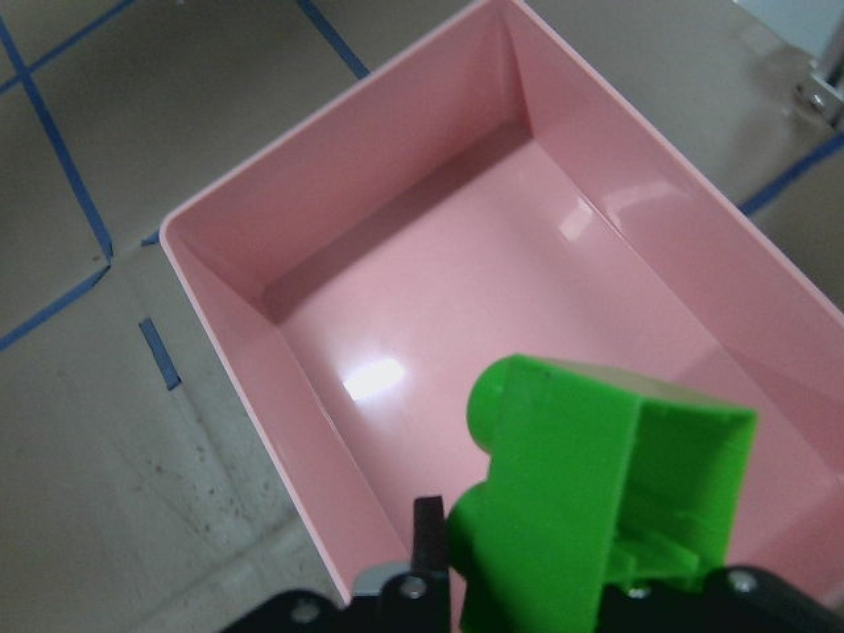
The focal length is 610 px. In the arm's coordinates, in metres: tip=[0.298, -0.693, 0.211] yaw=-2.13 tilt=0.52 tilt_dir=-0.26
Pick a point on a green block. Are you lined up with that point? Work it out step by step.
Green block: pixel (611, 487)
Going straight down, the gripper lands at: (469, 537)
Error right in the image ≈ 0.030 m
Error up in the image ≈ 0.005 m
Image right, in the arm's axes = (cos(yaw), sin(yaw)) = (cos(-2.13), sin(-2.13)) = (-0.531, -0.848)
Image up, in the arm's axes = (-sin(yaw), cos(yaw)) = (0.848, -0.531)
Move = error right * image right + error up * image up = 0.030 * (-0.531, -0.848) + 0.005 * (0.848, -0.531) = (-0.012, -0.028) m
New position = tip + move = (0.298, -0.693) + (-0.012, -0.028) = (0.286, -0.721) m
Distance to move = sqrt((-0.012)^2 + (-0.028)^2) = 0.030 m
Lined up (within 0.02 m)? 0.030 >= 0.02, so no
